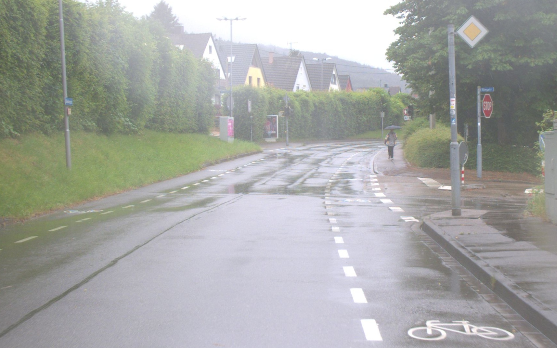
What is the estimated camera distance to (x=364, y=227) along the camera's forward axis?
59.1 ft

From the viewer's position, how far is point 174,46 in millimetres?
54251

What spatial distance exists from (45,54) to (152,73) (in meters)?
17.4

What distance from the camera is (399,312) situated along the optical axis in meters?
9.69

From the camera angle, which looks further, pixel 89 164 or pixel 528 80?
pixel 528 80

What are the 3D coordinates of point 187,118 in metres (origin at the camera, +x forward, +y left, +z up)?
(58.95, 4.80, 2.92)

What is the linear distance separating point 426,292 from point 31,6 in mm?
22245

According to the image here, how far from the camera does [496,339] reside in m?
8.41

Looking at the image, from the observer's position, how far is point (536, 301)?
9.81 metres

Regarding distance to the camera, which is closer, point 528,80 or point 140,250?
point 140,250

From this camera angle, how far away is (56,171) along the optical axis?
28207 millimetres

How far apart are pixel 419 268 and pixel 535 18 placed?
30.3 meters

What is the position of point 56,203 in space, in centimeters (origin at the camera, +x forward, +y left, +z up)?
(2423, 483, -64)

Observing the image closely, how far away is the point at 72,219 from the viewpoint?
28.4 meters

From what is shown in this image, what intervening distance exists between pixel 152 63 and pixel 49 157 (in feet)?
63.4

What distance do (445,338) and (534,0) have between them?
36.4m

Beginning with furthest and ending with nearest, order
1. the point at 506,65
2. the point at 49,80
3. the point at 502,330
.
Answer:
the point at 506,65, the point at 49,80, the point at 502,330

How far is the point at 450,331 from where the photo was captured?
8887mm

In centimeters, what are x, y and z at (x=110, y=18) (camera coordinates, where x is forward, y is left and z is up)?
(4031, 608, 559)

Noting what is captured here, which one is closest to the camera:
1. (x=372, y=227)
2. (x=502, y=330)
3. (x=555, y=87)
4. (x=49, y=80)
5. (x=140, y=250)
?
(x=502, y=330)

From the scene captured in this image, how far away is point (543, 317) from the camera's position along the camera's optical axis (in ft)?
29.6

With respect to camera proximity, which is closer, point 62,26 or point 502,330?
point 502,330

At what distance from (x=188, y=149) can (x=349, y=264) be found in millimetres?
35380
